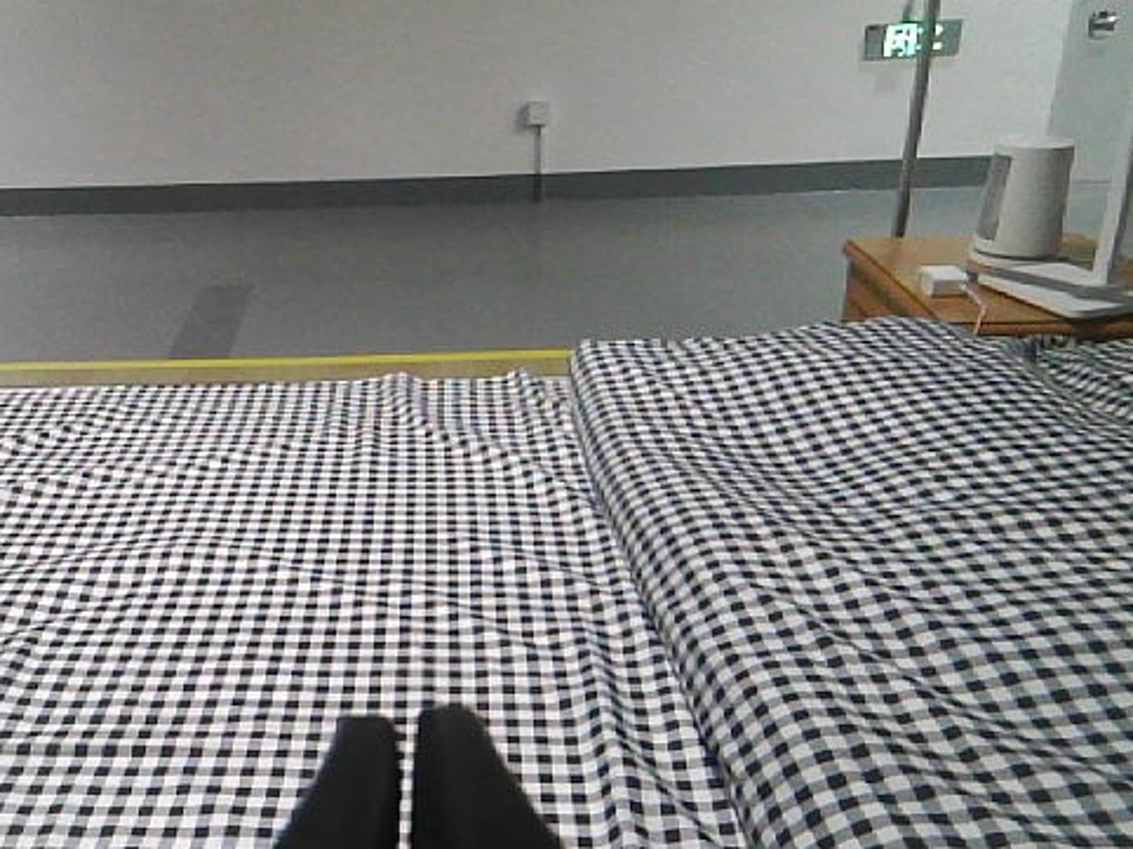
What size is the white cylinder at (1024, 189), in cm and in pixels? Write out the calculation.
Real span ≈ 17.8 cm
Edges: (1015, 256), (1032, 138)
Span in pixels = sqrt((1032 - 1015)^2 + (256 - 138)^2) = 119 px
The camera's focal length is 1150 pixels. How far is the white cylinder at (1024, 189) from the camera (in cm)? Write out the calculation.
Depth = focal length * real span / span in pixels = 1150 * 17.8 / 119 = 172.0 cm
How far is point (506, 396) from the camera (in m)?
1.442
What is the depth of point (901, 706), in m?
0.729
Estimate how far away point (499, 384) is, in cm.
148.6
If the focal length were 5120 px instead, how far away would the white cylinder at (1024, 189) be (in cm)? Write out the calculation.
Depth = focal length * real span / span in pixels = 5120 * 17.8 / 119 = 765.8 cm
